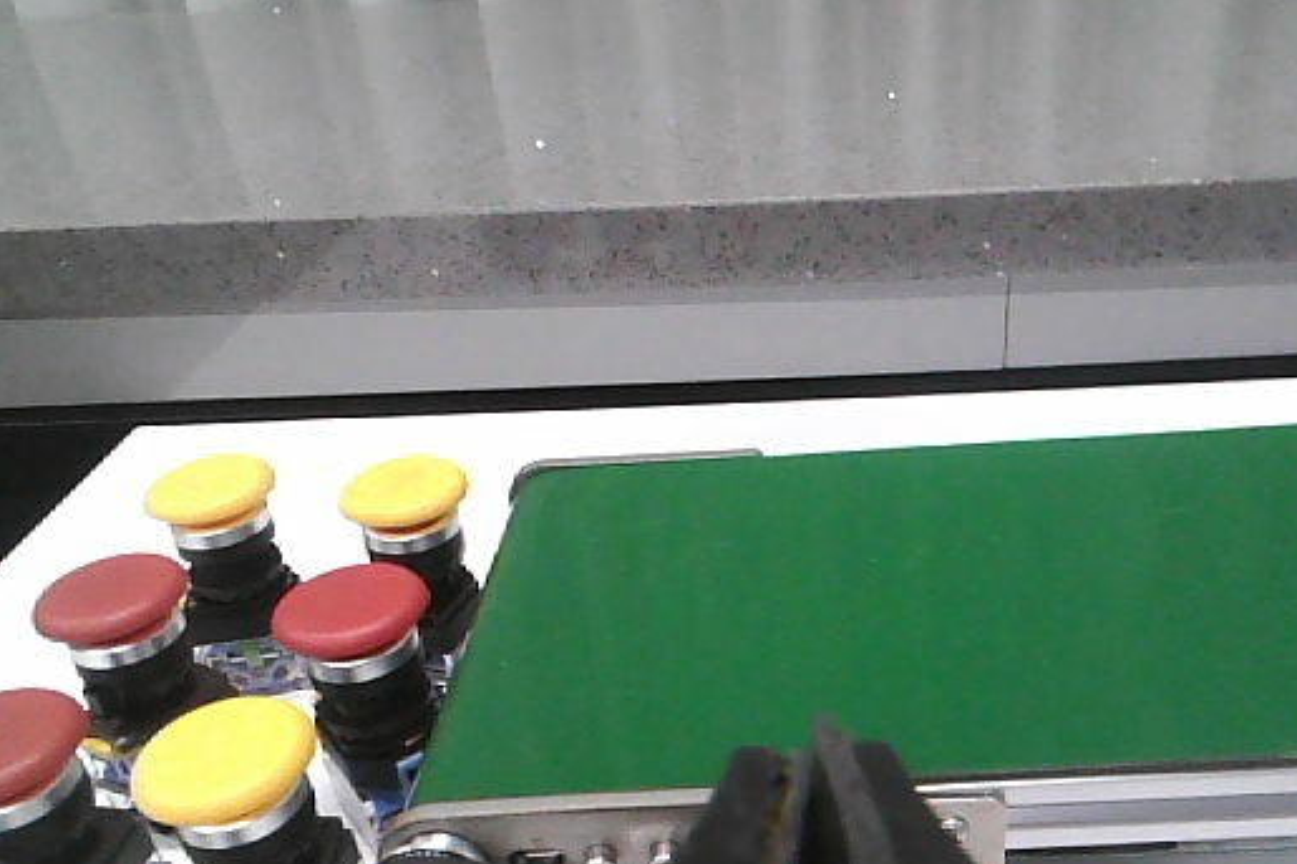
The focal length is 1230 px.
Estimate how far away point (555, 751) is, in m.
0.277
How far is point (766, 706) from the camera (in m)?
0.288
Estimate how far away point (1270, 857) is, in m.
0.277
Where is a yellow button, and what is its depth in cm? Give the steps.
Location: (227, 761)
Edges: (137, 761), (308, 761)
Apparent size = 308 - 137 = 171 px
True size ≈ 3.7 cm
Depth = focal length * true size / apparent size = 1230 * 3.7 / 171 = 26.6 cm
